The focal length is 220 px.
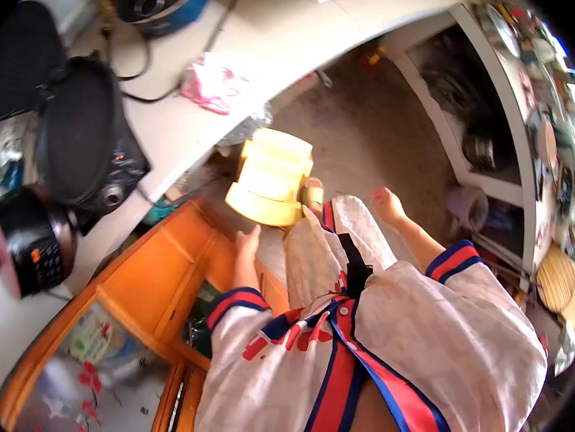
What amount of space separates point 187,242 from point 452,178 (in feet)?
5.47

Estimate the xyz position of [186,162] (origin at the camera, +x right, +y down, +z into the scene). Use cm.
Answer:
(-21.1, -11.4, 42.2)

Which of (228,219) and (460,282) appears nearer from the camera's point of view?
(460,282)

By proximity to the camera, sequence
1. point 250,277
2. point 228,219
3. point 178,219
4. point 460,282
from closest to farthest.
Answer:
point 460,282 → point 250,277 → point 178,219 → point 228,219

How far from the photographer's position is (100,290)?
0.32 meters

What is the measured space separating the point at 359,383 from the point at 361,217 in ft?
1.86

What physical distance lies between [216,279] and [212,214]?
1.350ft

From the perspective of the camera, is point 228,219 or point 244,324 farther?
point 228,219

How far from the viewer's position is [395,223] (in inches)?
17.59

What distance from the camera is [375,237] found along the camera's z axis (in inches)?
23.90

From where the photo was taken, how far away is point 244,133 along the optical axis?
89.7 cm

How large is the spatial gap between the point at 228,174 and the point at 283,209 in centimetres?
46.9

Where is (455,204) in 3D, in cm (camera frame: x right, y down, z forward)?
(121.1, -9.4, 124.3)

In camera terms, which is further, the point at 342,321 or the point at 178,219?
the point at 178,219

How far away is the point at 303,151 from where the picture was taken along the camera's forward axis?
93.5 cm

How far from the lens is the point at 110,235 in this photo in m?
0.40

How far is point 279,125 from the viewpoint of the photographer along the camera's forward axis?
43.81 inches

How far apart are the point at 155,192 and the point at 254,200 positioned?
0.41 m

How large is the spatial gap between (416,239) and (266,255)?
39.00 inches

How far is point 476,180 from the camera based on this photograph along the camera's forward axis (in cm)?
109.3

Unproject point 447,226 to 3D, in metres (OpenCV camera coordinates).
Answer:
(1.287, 0.072, 1.426)

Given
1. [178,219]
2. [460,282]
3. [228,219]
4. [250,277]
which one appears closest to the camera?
[460,282]

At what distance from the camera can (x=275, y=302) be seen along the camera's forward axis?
3.116 ft
